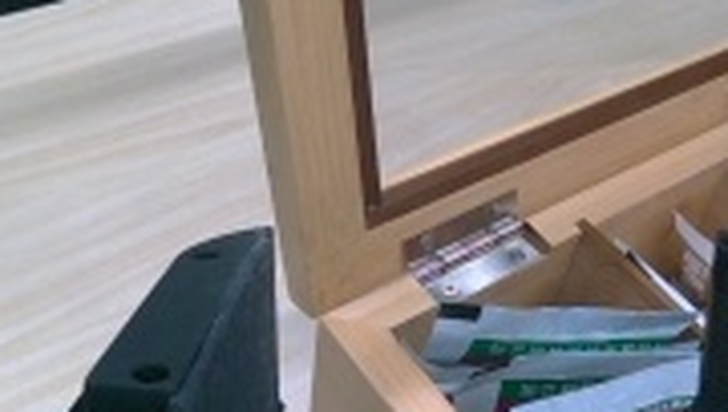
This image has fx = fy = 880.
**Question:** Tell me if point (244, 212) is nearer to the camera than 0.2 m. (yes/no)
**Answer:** no

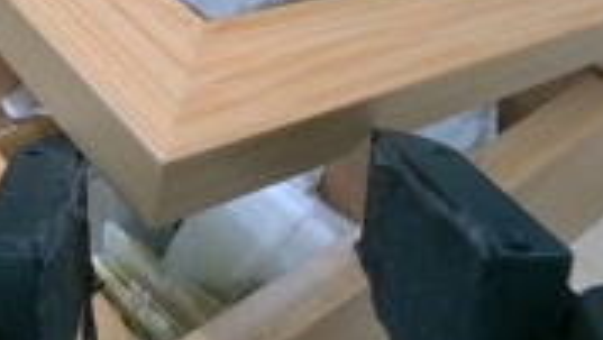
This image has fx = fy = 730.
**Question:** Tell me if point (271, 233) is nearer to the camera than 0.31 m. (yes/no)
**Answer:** yes

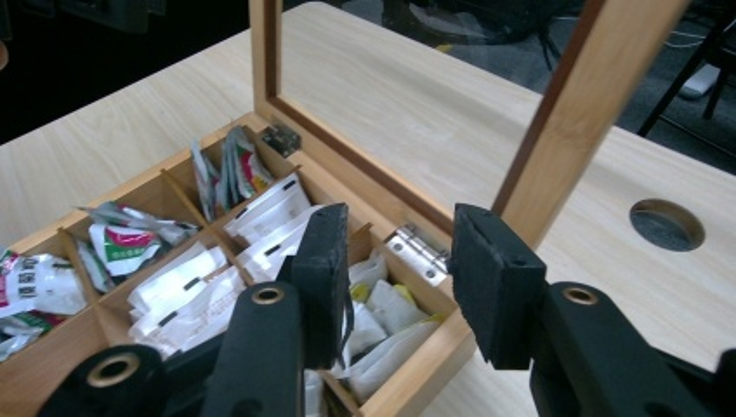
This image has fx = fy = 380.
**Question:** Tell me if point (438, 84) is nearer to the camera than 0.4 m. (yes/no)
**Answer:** yes

